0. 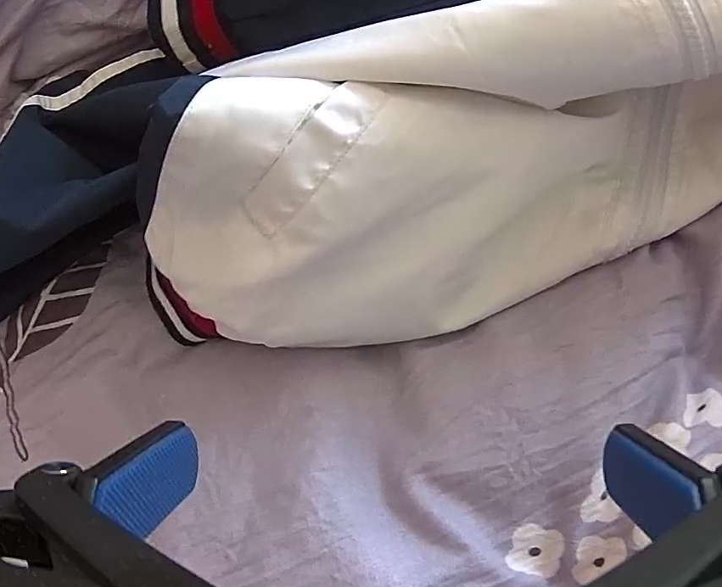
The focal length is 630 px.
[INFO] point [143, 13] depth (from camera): 0.331 meters.
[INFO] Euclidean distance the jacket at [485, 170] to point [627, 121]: 0.072 meters.
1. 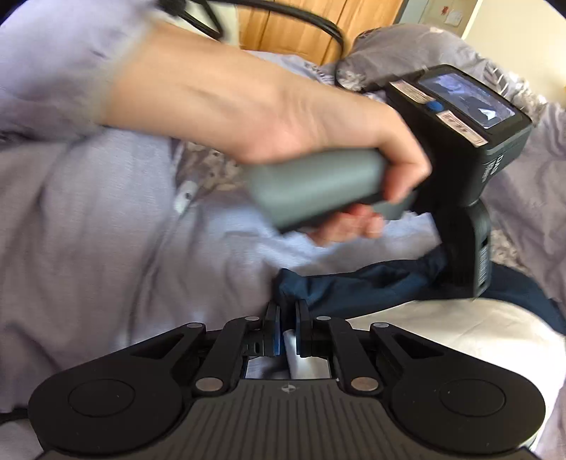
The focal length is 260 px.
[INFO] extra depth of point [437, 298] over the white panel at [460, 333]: 0.028 meters.
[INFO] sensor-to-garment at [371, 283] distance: 0.165 meters.
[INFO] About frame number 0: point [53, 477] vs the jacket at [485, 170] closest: Point [53, 477].
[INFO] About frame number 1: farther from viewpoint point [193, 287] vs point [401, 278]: Point [401, 278].
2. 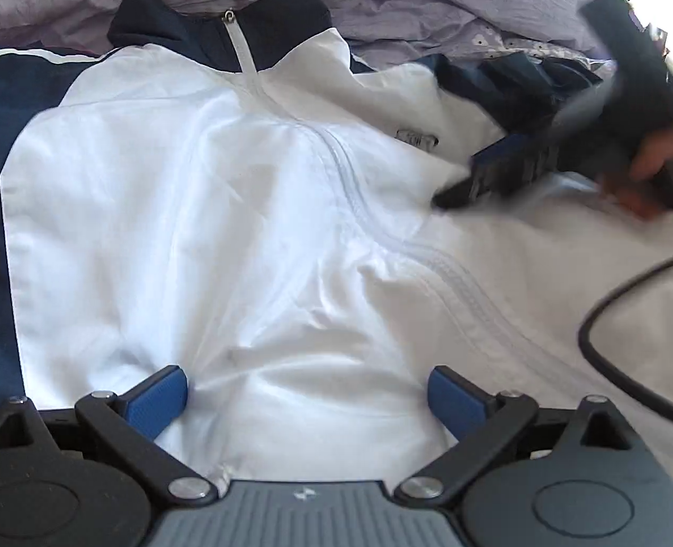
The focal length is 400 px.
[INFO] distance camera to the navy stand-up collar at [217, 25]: 0.310 meters.
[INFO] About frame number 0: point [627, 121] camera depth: 0.245 meters.
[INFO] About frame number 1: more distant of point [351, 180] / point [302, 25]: Point [302, 25].
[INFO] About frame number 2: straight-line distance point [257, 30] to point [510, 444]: 0.379 meters.
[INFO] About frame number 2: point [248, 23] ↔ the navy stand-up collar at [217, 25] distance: 0.030 meters.
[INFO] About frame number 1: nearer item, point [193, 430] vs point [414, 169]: Point [193, 430].
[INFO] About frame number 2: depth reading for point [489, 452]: 0.071 meters.
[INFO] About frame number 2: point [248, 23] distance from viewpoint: 0.318 meters.
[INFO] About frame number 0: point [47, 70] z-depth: 0.358 meters.
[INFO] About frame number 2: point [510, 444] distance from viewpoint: 0.076 meters.
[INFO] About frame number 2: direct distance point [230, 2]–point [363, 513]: 0.408 meters.
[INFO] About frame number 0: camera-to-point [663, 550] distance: 0.070 meters.
